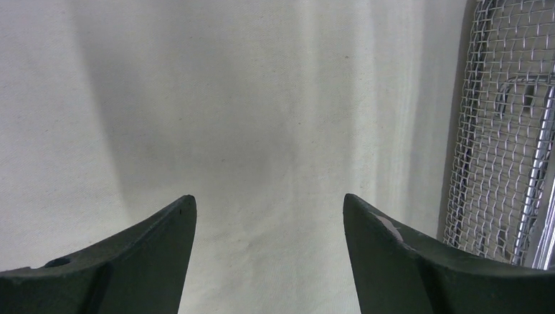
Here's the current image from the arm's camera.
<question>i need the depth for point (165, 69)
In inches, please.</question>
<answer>About 5.7 inches</answer>
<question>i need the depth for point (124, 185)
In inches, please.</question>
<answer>About 6.1 inches</answer>
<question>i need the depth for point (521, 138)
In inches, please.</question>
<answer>About 6.1 inches</answer>
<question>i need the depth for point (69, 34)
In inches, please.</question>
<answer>About 5.1 inches</answer>
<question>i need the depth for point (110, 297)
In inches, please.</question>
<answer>About 2.7 inches</answer>
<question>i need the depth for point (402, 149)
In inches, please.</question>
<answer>About 7.7 inches</answer>
